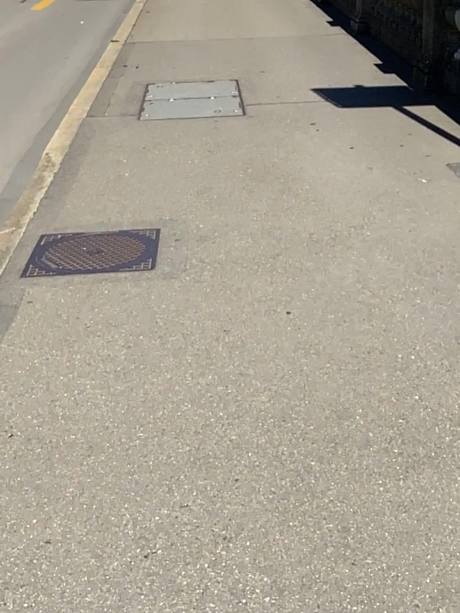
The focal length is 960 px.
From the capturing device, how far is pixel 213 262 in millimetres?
3753

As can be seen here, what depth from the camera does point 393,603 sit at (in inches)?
77.2

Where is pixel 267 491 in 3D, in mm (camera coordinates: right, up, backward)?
(92, -440, -2343)

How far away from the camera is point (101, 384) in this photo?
288cm

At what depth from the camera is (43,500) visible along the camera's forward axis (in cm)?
237

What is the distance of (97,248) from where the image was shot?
153 inches

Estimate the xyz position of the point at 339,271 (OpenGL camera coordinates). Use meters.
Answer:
(0.42, 0.13, -3.62)

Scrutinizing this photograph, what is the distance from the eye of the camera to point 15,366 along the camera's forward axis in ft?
9.92

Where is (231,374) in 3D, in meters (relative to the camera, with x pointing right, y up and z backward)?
(0.01, -0.20, -2.89)

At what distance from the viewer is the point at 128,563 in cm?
214

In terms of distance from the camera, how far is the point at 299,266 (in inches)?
145

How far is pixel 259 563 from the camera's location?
6.91ft
